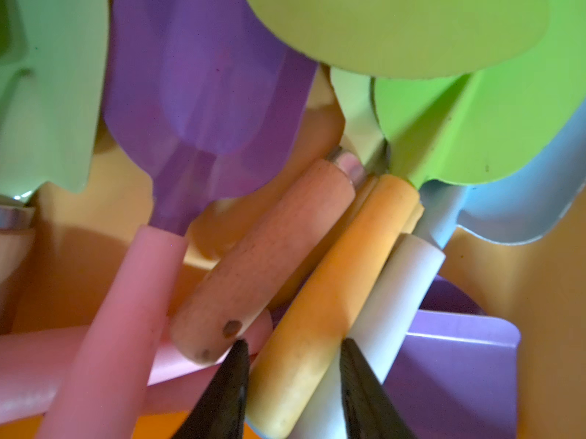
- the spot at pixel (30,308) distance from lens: 0.105 metres
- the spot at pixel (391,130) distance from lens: 0.093 metres
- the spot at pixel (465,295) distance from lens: 0.115 metres
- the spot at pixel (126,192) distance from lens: 0.100 metres
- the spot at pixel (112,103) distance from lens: 0.081 metres
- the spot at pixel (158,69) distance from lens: 0.083 metres
